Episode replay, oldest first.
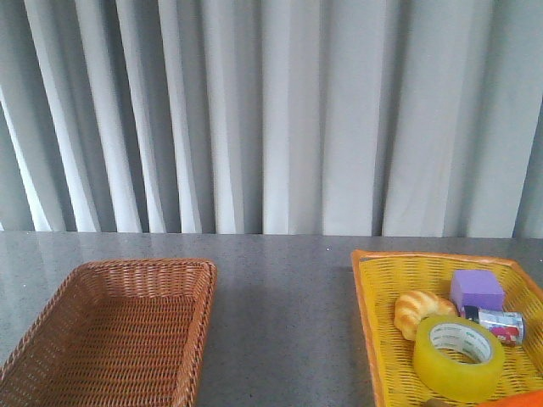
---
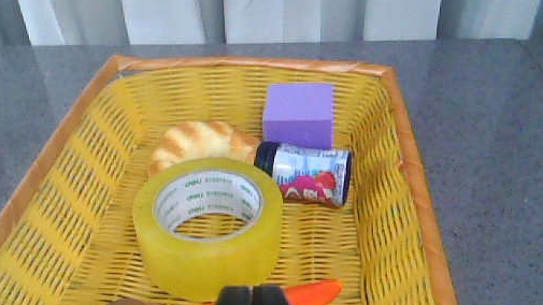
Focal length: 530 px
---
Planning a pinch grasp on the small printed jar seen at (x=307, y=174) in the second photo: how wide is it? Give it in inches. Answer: 1.7
